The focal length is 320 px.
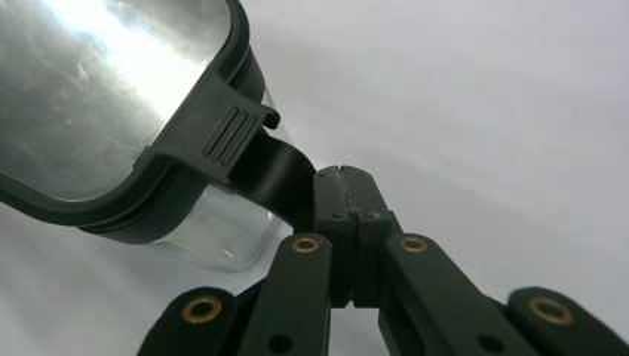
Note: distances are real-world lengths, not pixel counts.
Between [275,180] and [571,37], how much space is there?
0.180 meters

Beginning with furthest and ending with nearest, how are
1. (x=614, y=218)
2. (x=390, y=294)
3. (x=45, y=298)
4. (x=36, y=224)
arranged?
(x=36, y=224) > (x=45, y=298) > (x=614, y=218) > (x=390, y=294)

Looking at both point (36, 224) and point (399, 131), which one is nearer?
point (399, 131)

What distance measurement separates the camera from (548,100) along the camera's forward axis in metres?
0.154

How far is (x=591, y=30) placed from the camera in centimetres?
16.4

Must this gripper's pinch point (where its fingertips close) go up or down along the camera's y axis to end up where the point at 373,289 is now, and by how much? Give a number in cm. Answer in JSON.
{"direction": "down", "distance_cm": 2.1}

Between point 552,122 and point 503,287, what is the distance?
81 mm

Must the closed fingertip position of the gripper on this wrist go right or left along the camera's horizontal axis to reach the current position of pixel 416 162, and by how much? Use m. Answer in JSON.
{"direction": "right", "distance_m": 0.041}

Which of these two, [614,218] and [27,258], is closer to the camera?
[614,218]

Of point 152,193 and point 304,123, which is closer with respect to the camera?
point 152,193

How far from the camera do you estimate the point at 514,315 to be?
0.055 meters

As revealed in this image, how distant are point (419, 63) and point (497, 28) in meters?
0.047

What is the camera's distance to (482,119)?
0.158m

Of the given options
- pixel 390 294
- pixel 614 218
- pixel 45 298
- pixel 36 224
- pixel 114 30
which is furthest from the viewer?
pixel 36 224

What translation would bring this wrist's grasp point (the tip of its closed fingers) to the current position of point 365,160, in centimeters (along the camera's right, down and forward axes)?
(1.7, -1.5, 5.0)

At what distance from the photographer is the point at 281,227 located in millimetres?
158

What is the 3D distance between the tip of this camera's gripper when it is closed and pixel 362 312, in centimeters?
5.5

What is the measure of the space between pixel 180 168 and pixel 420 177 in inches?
4.25

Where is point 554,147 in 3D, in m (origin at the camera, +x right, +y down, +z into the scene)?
(0.108, -0.014, 0.144)

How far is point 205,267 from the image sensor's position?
6.09 inches

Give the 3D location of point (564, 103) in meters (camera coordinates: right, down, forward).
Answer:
(0.119, -0.035, 0.152)

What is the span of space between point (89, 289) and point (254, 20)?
194 mm

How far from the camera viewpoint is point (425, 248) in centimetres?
6.9

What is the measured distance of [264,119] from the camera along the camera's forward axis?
7.5cm

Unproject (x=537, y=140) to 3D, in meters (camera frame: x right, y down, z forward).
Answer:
(0.103, -0.017, 0.147)

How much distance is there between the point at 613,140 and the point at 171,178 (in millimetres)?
179

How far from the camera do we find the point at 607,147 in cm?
13.9
